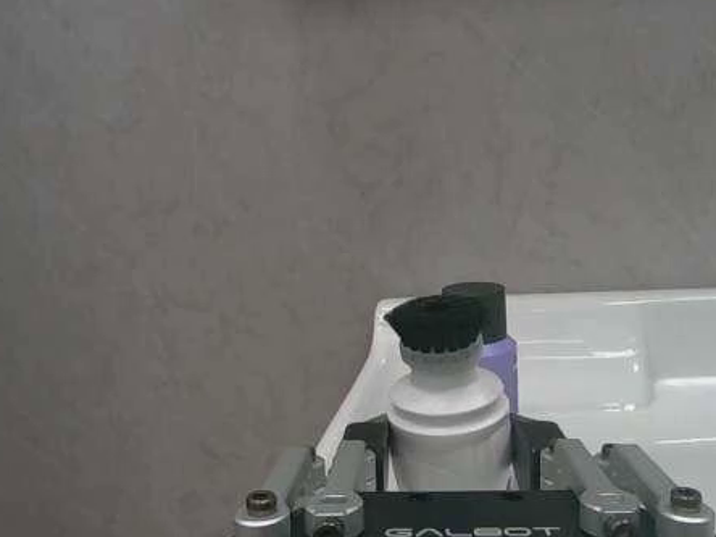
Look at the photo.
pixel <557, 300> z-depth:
50 cm
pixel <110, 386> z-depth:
62 cm
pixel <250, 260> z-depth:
56 cm
